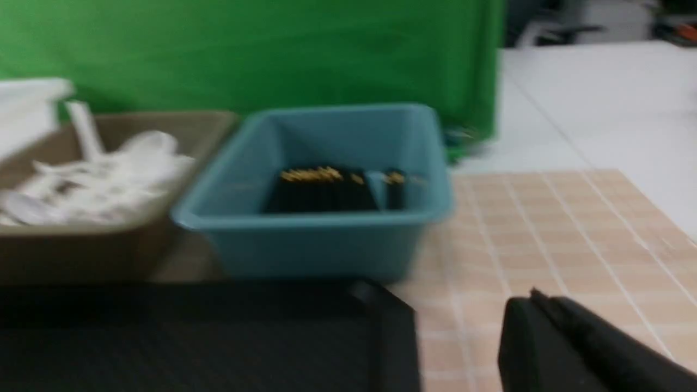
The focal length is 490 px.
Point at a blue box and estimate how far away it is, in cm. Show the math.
Pixel: (316, 245)
Edges: (181, 201), (452, 191)
Apparent size = √((452 − 181)² + (201 − 191)²) = 271 px
True size ≈ 23.4 cm
Depth = focal length × true size ÷ apparent size = 490 × 23.4 ÷ 271 = 42.3 cm
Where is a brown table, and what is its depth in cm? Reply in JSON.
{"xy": [544, 234], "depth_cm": 53.1}
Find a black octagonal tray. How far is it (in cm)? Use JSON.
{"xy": [190, 338], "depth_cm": 40.8}
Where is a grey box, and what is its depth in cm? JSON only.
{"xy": [82, 251], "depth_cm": 42.4}
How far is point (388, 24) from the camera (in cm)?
63.8
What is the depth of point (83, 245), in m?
0.42
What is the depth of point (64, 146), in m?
0.63
